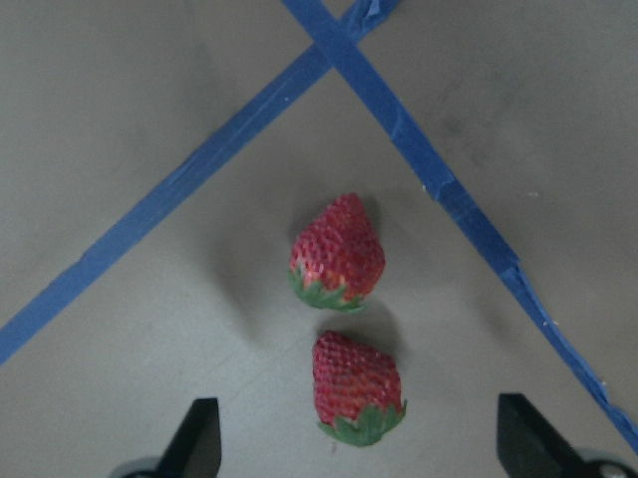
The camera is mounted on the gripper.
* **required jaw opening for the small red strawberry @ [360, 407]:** 2.9 cm
